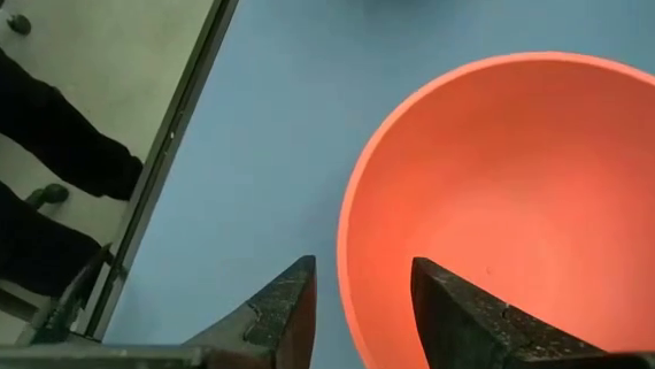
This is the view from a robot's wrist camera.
Q1. Estimate the distance from the fingertips to the red bowl at (522,183). Round it.
A1. 0.12 metres

